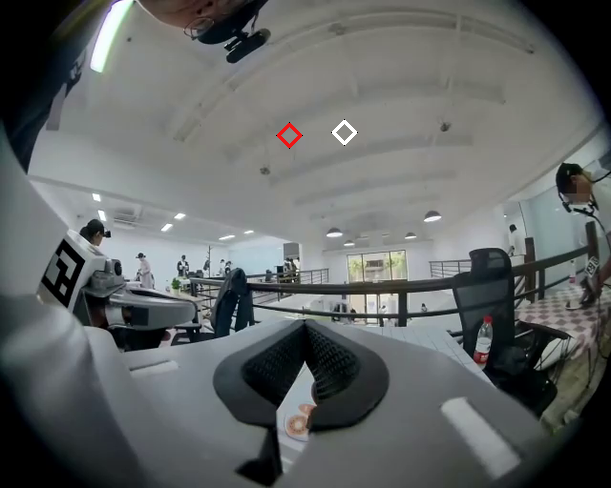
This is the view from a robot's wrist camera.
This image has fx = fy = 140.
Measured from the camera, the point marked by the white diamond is 2.2 m away.
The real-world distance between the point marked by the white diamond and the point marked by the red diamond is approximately 1.0 m.
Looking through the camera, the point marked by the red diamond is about 2.1 m away.
